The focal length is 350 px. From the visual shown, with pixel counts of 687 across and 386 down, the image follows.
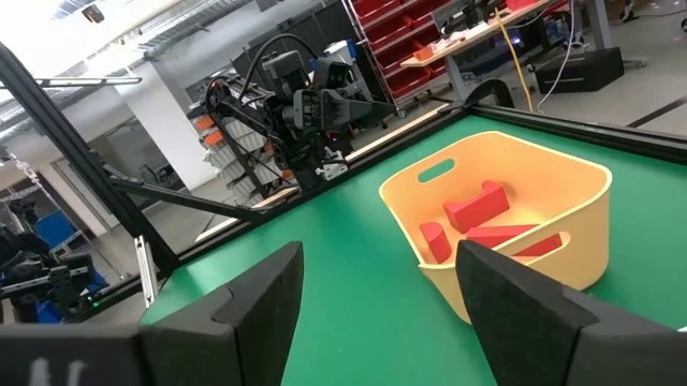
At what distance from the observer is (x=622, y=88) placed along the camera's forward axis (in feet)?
7.52

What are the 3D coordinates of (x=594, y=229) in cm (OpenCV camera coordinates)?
(16.0, 2.2, 22.1)

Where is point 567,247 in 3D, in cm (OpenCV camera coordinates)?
(14.3, 3.3, 22.1)

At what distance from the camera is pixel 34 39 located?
3.25m

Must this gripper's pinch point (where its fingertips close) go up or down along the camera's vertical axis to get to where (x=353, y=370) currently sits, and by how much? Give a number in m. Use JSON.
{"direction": "down", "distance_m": 0.130}

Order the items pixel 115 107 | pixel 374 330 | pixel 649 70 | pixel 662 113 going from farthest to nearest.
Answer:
pixel 115 107 → pixel 649 70 → pixel 662 113 → pixel 374 330

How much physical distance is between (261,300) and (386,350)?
10.16 inches

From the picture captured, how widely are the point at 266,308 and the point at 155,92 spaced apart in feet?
16.97

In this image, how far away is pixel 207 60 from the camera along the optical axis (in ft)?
14.51

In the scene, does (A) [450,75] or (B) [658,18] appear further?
(B) [658,18]

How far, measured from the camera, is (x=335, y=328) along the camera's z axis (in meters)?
0.35

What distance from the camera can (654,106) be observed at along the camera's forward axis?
6.345ft

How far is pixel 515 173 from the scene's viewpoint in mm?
352

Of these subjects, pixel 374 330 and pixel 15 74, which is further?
pixel 15 74

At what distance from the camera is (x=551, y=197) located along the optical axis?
304 mm

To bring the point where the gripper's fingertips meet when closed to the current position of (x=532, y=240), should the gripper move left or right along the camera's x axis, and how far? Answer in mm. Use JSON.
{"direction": "right", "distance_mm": 105}

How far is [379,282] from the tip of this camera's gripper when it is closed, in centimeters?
28.4

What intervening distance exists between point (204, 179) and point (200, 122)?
255.7cm

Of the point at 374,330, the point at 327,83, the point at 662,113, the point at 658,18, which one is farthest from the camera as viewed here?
the point at 658,18

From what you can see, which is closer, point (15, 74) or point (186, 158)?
point (15, 74)

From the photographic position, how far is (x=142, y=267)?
2.201 ft

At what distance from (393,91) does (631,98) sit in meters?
2.19

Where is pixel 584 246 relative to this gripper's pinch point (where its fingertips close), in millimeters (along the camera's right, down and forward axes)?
(146, 15, 116)

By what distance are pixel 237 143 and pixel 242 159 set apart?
0.394 ft

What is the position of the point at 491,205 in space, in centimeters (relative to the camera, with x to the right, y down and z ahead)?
(15.4, 1.1, 36.4)

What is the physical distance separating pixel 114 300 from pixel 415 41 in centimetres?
371.5

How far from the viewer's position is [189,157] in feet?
15.50
